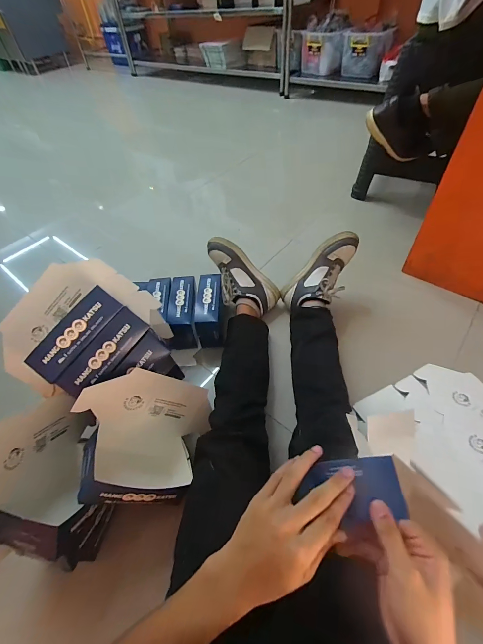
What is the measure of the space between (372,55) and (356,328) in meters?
2.238

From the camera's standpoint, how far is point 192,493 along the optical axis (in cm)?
52.5

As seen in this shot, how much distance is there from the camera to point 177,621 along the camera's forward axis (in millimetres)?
312

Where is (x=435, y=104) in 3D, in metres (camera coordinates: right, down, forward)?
(0.603, -0.679, 0.909)

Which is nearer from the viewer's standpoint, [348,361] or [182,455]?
[182,455]

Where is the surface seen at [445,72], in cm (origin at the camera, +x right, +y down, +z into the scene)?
(59.7, -73.3, 85.5)

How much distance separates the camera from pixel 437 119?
3.085ft

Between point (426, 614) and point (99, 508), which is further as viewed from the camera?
point (99, 508)

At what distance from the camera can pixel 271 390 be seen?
738 millimetres

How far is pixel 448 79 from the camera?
862mm

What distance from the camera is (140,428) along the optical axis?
0.576m

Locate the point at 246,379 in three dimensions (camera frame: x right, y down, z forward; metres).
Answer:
(0.009, 0.124, 0.648)

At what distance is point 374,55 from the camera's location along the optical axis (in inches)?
77.98

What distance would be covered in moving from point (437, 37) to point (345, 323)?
85.9 centimetres

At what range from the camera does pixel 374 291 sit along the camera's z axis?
1.082 m

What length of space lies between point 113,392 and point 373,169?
1216mm

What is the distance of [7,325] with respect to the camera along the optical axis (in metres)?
0.566

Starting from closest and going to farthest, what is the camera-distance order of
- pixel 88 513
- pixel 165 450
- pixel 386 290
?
pixel 88 513, pixel 165 450, pixel 386 290

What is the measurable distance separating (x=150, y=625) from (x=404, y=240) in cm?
122.2

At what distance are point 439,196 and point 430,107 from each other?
374 millimetres

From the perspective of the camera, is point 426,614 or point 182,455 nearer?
point 426,614

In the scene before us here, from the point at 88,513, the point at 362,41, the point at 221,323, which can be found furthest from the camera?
the point at 362,41

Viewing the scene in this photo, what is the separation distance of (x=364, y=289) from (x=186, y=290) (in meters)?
0.666
